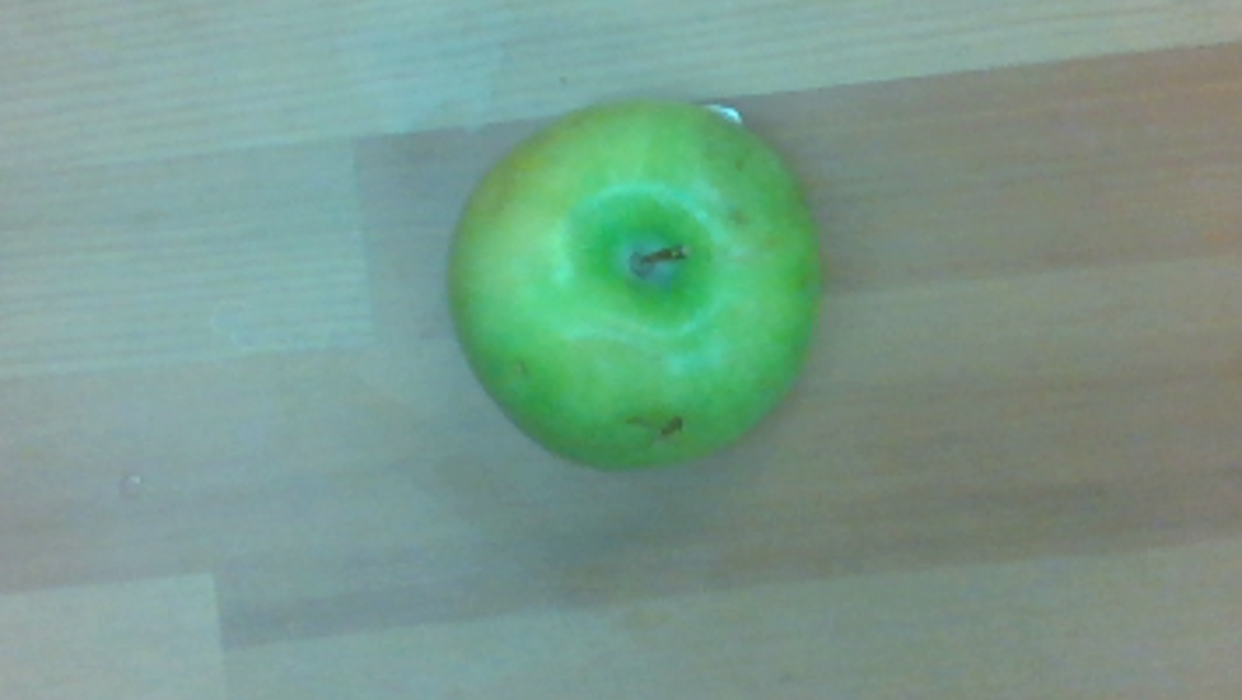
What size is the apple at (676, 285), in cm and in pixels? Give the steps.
Real size ≈ 6.4 cm
Endpoints: (449, 285), (816, 285)
Size in the image = 816 − 449 = 367 px
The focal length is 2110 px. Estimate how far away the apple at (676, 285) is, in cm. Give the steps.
Distance from the camera = focal length × real size ÷ size in the image = 2110 × 6.4 ÷ 367 = 36.8 cm
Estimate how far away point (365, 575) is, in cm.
40.7
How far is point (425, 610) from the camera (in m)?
0.407
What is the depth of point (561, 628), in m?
0.406
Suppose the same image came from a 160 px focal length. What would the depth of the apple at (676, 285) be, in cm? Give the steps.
Distance from the camera = focal length × real size ÷ size in the image = 160 × 6.4 ÷ 367 = 2.8 cm
